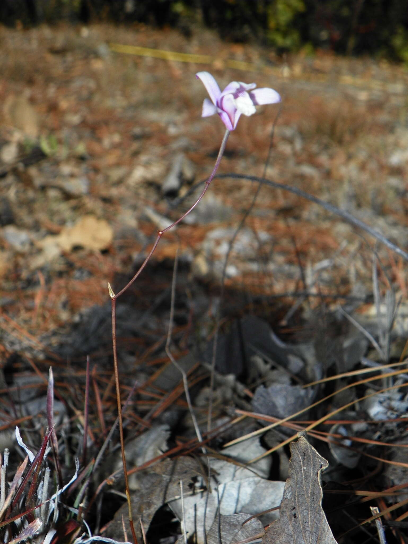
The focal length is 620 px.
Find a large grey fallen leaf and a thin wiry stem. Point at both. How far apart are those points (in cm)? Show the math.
Large grey fallen leaf: pixel (228, 503), depth ≈ 23.7 cm
Thin wiry stem: pixel (223, 276), depth ≈ 27.3 cm
Gap in the image plane ≈ 8.7 cm
Depth gap = 27.3 - 23.7 = 3.6 cm
Distance = √(gap in the image plane² + depth gap²) = √(8.7² + 3.6²) = 9.4 cm
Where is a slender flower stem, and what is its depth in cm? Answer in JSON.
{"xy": [181, 218], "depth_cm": 20.1}
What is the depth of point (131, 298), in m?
0.401
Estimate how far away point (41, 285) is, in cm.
40.3
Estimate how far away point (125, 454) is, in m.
0.263
